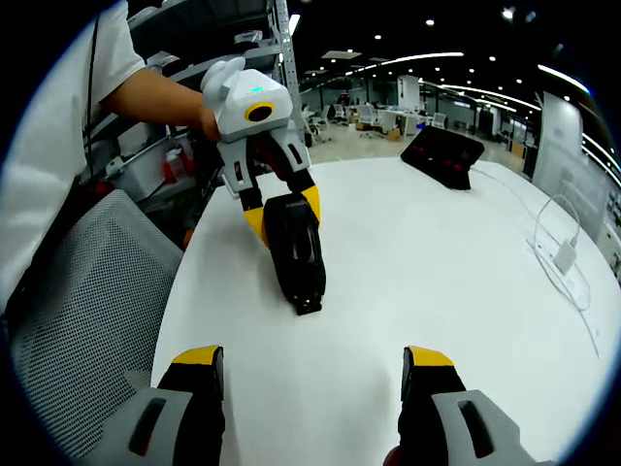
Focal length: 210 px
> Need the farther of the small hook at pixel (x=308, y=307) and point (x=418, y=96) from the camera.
My answer is point (x=418, y=96).
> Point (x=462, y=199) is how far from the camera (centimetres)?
Looks like 32.5 centimetres.
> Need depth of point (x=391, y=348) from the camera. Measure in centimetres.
Approximately 15.0 centimetres.
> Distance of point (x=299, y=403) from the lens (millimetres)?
Depth: 122 millimetres.
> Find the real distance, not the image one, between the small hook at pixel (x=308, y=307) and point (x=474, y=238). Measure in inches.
Just about 10.3 inches.
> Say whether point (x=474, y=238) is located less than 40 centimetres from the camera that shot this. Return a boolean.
True
